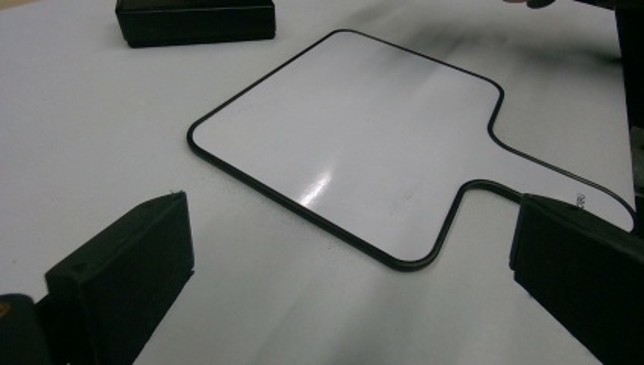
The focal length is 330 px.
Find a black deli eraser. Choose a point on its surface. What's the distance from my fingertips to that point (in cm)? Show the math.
Where the fingertips would meet: at (350, 204), depth ~ 11.4 cm
Black deli eraser: at (157, 22), depth ~ 26.3 cm
Ahead = object depth - fingertip depth = 26.3 - 11.4 = 14.9 cm
Right of the fingertips ~ -14.2 cm
Down from the fingertips ~ -13.7 cm
Distance = sqrt(ahead**2 + right**2 + down**2) = sqrt(14.9**2 + (-14.2)**2 + (-13.7)**2) = 24.7 cm
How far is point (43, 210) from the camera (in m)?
0.166
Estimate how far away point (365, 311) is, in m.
0.146
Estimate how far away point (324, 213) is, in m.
0.175
